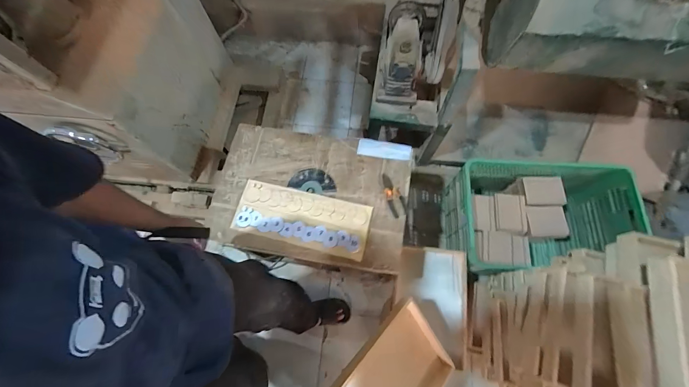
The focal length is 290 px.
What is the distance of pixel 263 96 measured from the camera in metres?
1.544

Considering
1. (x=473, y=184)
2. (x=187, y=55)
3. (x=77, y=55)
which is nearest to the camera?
(x=77, y=55)

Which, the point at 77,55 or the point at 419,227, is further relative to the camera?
the point at 419,227

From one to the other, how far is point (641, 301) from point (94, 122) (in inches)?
52.82

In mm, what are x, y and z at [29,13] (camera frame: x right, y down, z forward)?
(-816, -466, 751)

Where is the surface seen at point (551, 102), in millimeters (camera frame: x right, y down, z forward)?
(1032, -452, 1444)

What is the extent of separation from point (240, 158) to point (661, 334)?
1.022m

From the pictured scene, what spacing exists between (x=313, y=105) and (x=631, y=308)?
143.5 centimetres

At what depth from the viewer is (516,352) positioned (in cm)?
77.8

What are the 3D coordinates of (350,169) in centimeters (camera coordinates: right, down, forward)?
(2.0, -7.5, 92.6)

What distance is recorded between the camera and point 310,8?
62.12 inches

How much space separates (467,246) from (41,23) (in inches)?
57.36

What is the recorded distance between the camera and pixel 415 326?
31.59 inches

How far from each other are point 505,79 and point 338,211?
46.92 inches

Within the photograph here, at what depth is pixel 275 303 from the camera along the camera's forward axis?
721 millimetres

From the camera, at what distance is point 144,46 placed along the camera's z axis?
90.6cm

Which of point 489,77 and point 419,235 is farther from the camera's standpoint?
point 489,77

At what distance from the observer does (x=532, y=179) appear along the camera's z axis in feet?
3.809

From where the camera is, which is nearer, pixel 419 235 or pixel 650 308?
pixel 650 308

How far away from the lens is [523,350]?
745 mm

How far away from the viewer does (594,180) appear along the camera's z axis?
118.4 centimetres

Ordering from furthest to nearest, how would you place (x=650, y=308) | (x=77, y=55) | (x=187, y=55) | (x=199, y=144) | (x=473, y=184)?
(x=473, y=184)
(x=199, y=144)
(x=187, y=55)
(x=77, y=55)
(x=650, y=308)

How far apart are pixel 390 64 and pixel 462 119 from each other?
21.85 inches
